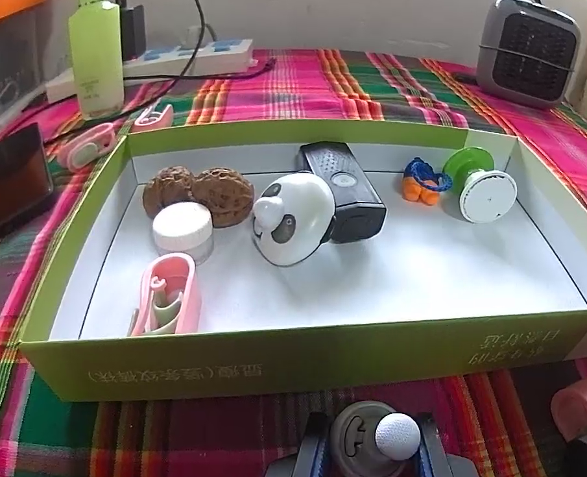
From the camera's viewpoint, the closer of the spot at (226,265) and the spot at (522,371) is the spot at (522,371).
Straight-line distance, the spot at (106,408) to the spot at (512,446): 5.8 inches.
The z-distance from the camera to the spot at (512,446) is 4.3 inches.
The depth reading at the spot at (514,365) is 5.1 inches.
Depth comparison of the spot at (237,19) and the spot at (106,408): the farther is the spot at (237,19).
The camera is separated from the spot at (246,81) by 15.2 inches.
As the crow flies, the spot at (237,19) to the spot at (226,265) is 20.3 inches.
